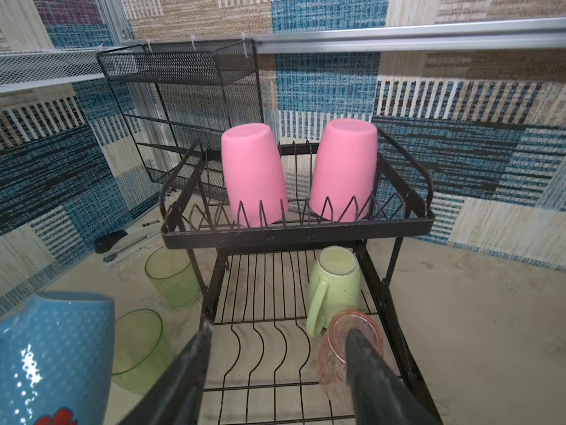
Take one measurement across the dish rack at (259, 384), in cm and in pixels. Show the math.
True size ≈ 25.9 cm
Edges: (162, 237), (432, 225)
Size in the image = √((432 - 162)² + (237 - 225)²) = 270 px
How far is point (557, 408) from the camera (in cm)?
31.1
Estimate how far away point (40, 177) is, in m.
0.535
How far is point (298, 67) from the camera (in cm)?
50.7
